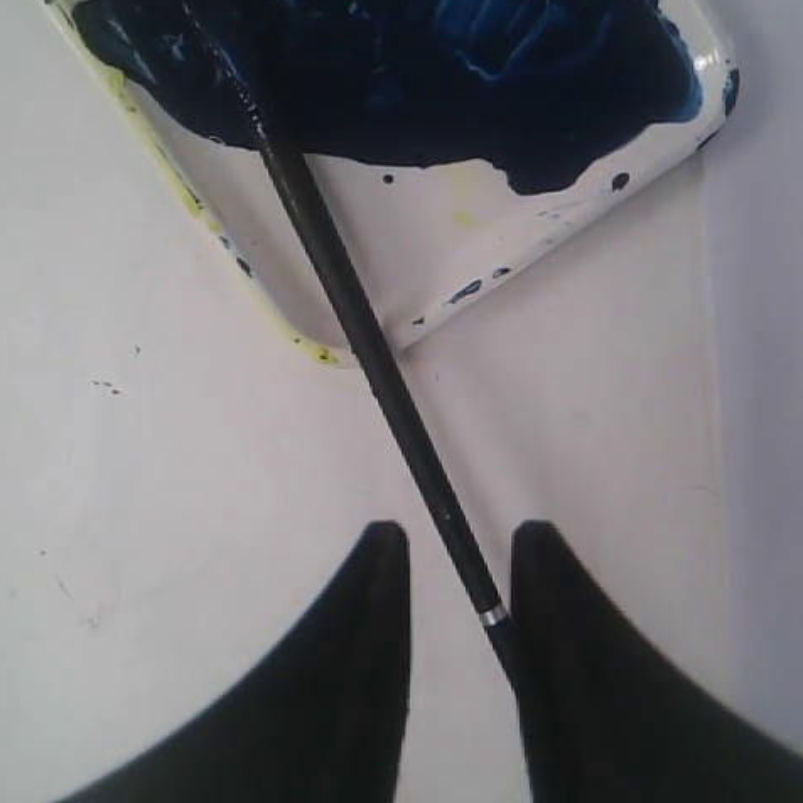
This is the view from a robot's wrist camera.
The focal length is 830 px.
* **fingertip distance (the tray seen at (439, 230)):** 0.194 m
